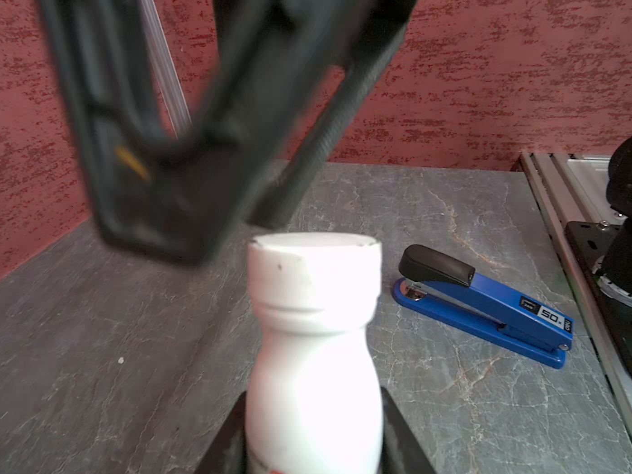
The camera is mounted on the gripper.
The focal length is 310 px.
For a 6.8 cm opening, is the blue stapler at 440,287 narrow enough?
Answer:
Yes
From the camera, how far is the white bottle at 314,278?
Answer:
6.0 cm
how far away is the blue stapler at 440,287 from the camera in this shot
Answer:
28.9 cm
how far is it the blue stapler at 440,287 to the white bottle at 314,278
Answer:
26.2 cm
